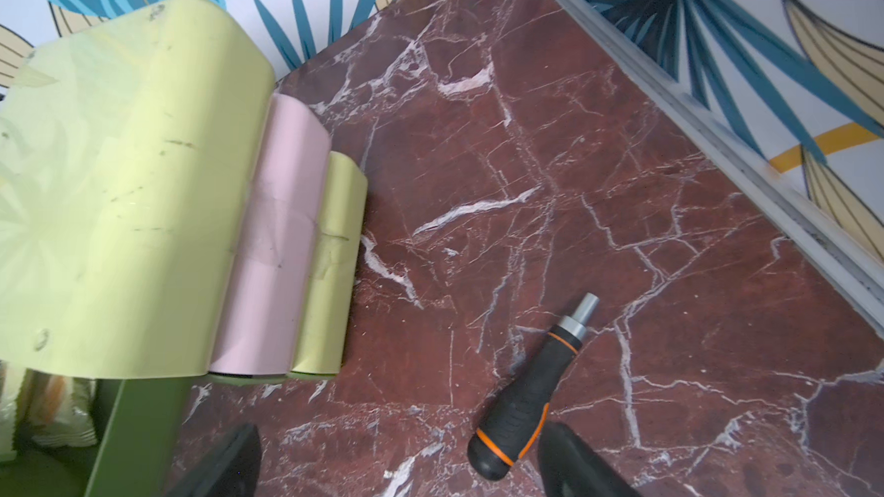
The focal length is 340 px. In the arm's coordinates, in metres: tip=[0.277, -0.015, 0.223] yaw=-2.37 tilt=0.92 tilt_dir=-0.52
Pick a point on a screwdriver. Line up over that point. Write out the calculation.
Screwdriver: pixel (510, 427)
Where the gripper would land: (482, 418)
Offset right in the picture: about 0.021 m
Offset up in the picture: about -0.005 m
Picture right, in the arm's axes = (cos(yaw), sin(yaw)) = (cos(-2.37), sin(-2.37)) = (-0.717, -0.697)
Picture up, in the arm's axes = (-sin(yaw), cos(yaw)) = (0.697, -0.717)
Move = offset right * picture right + offset up * picture up = 0.021 * (-0.717, -0.697) + (-0.005) * (0.697, -0.717) = (-0.019, -0.011) m
Goal = tip + move = (0.277, -0.015) + (-0.019, -0.011) = (0.258, -0.026) m
Distance to move = sqrt((-0.019)^2 + (-0.011)^2) = 0.022 m
Lined up to begin with (within 0.02 m)? 0.022 >= 0.02, so no
